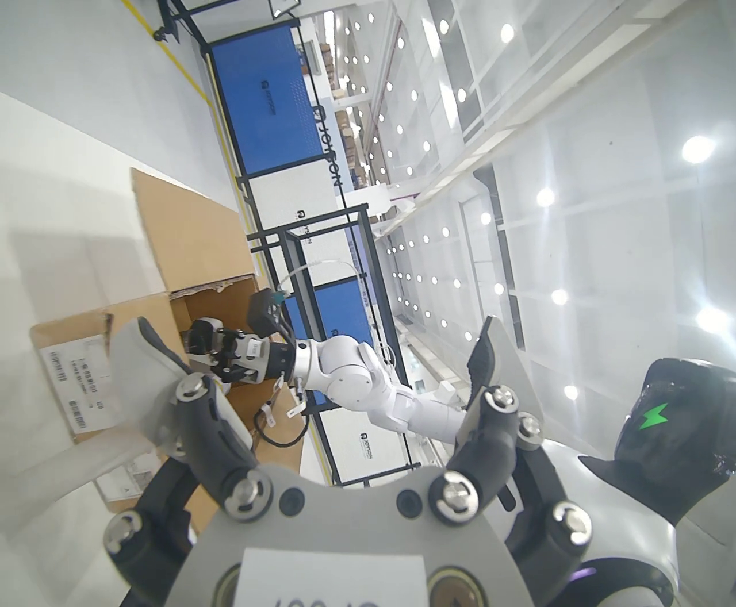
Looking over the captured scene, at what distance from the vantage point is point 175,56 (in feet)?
7.177

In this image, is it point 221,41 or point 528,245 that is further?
point 528,245

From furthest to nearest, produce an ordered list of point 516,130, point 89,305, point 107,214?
point 516,130, point 107,214, point 89,305

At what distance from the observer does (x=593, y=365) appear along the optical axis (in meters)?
4.137

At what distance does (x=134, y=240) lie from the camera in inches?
17.88

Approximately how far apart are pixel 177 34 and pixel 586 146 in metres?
4.869

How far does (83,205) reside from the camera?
36.6 cm

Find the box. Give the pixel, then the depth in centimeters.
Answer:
(190, 235), 31.9 centimeters

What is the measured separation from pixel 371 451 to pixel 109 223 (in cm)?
380.1

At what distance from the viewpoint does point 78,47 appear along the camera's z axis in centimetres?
110.9

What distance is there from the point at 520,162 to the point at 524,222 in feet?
3.153

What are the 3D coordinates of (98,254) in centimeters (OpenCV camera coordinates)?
(-36.4, -7.7, 37.6)

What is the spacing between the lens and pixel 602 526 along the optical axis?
13.26 inches

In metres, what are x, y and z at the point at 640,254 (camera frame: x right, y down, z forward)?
(3.687, -0.687, 3.262)

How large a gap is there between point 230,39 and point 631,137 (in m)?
4.866

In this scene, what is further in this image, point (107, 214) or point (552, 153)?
point (552, 153)

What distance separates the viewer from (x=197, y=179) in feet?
7.188

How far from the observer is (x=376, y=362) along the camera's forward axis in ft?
1.553
